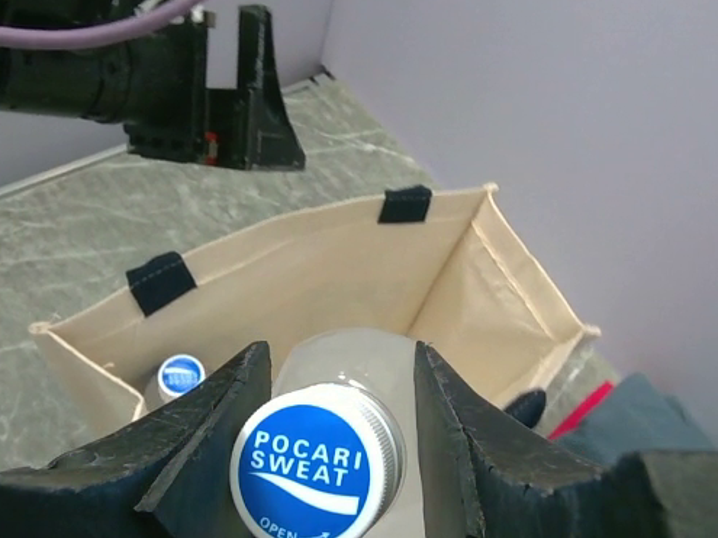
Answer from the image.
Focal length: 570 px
Depth-wise, of the spot at (570, 9) and the spot at (16, 147), the nearer is the spot at (570, 9).
Depth-wise, of the spot at (334, 409) and the spot at (490, 344), the nearer is the spot at (334, 409).
Depth-wise, of the spot at (453, 242) and the spot at (77, 345), the nearer is the spot at (77, 345).
Measured point to point, the spot at (16, 147) and the spot at (338, 155) are thirty-nine centimetres apart.
By my estimate, the spot at (338, 155) is seventy-nine centimetres from the camera.
The 3D distance between the spot at (453, 242) and the spot at (77, 345) comes to thirty centimetres.
